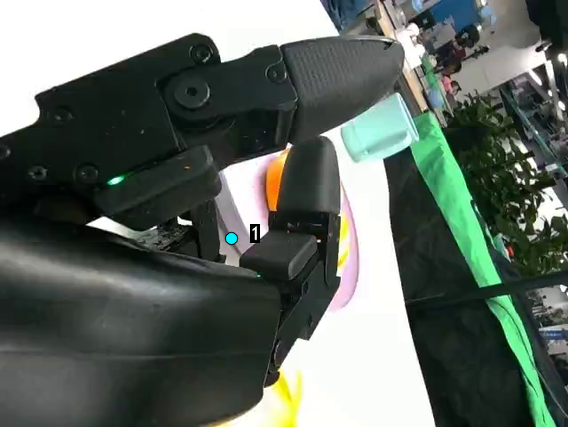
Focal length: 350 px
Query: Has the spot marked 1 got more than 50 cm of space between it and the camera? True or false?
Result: false
